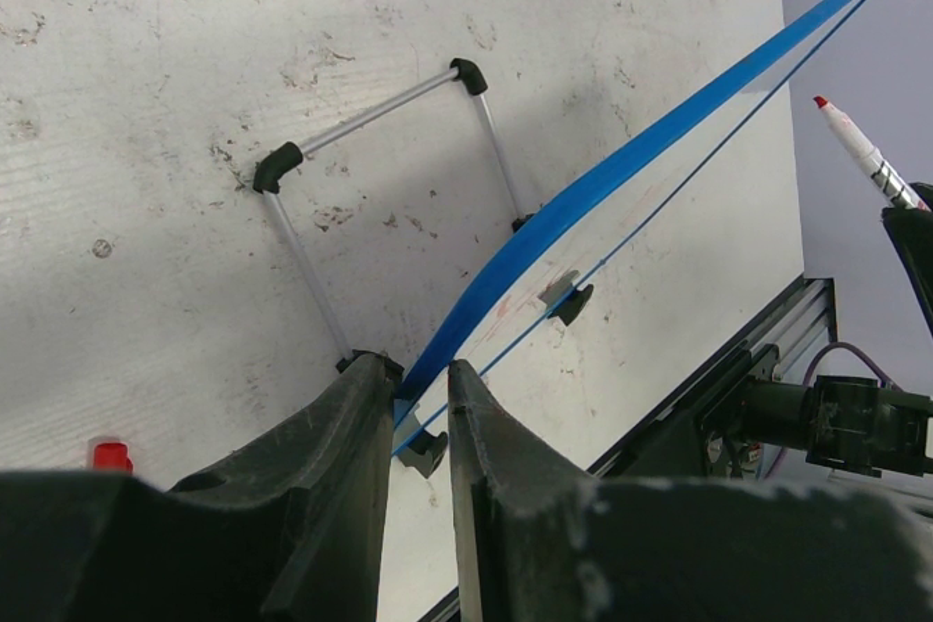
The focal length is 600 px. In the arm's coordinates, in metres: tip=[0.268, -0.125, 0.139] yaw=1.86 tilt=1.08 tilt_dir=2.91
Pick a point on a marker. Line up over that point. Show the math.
Marker: at (878, 169)
Going straight down, the gripper lands at: (208, 336)
Error right in the image ≈ 0.224 m
Error up in the image ≈ 0.074 m
Image right, in the arm's axes = (cos(yaw), sin(yaw)) = (cos(1.86), sin(1.86)) = (-0.285, 0.958)
Image up, in the arm's axes = (-sin(yaw), cos(yaw)) = (-0.958, -0.285)
Move = error right * image right + error up * image up = 0.224 * (-0.285, 0.958) + 0.074 * (-0.958, -0.285) = (-0.135, 0.194) m
New position = tip + move = (0.268, -0.125) + (-0.135, 0.194) = (0.133, 0.069) m
Distance to move = sqrt((-0.135)^2 + 0.194^2) = 0.236 m
Already lined up (within 0.02 m)? 0.236 >= 0.02, so no
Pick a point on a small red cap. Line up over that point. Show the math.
Small red cap: at (110, 453)
Going straight down, the gripper lands at: (208, 336)
Error right in the image ≈ -0.038 m
Error up in the image ≈ -0.042 m
Image right, in the arm's axes = (cos(yaw), sin(yaw)) = (cos(1.86), sin(1.86)) = (-0.285, 0.958)
Image up, in the arm's axes = (-sin(yaw), cos(yaw)) = (-0.958, -0.285)
Move = error right * image right + error up * image up = -0.038 * (-0.285, 0.958) + (-0.042) * (-0.958, -0.285) = (0.051, -0.024) m
New position = tip + move = (0.268, -0.125) + (0.051, -0.024) = (0.319, -0.149) m
Distance to move = sqrt(0.051^2 + (-0.024)^2) = 0.056 m
Already lined up (within 0.02 m)? 0.056 >= 0.02, so no
